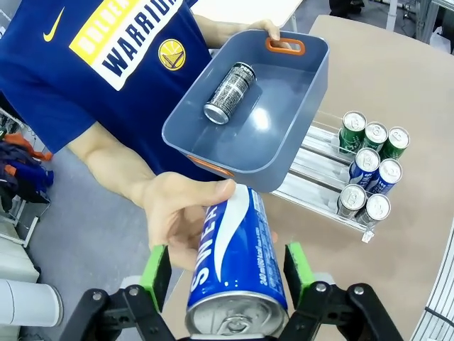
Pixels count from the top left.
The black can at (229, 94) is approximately 0.046 m in width.
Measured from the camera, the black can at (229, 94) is 0.436 m away.
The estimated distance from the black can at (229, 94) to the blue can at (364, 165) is 0.290 m.
